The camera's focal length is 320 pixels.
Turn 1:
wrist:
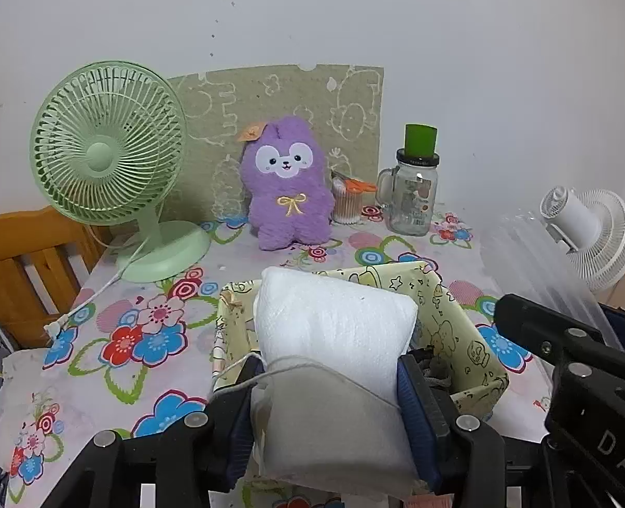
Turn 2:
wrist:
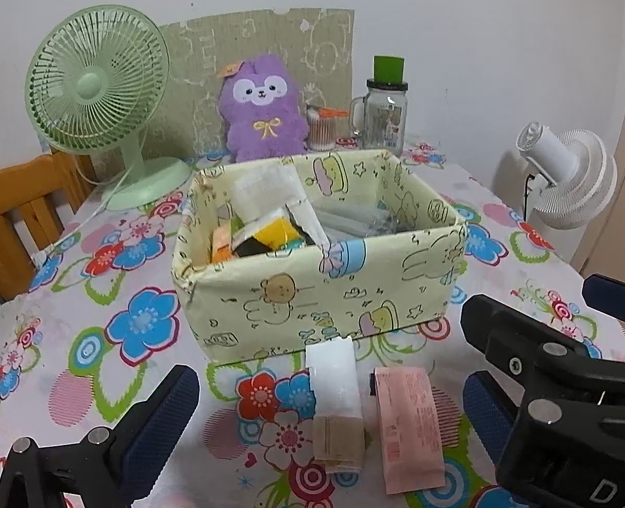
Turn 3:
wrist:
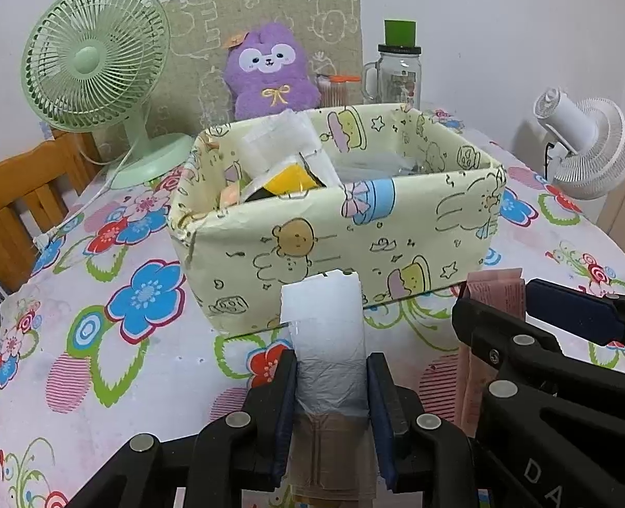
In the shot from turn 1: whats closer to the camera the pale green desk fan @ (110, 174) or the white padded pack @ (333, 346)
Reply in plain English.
the white padded pack
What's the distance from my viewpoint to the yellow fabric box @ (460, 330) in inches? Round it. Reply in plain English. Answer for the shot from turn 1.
Maybe 9 inches.
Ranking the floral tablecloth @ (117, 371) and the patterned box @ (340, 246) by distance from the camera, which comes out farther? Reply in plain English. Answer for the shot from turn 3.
The farther one is the floral tablecloth.
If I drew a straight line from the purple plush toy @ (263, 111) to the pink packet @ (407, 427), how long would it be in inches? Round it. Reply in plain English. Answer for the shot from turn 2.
Approximately 19 inches.
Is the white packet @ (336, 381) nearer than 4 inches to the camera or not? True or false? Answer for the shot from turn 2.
false
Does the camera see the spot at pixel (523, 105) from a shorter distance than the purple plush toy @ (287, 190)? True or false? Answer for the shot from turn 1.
false
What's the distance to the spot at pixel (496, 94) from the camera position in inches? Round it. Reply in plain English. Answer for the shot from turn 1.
21 inches.
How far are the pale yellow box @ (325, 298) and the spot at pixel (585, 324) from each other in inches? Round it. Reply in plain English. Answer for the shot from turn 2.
I'd say 11 inches.
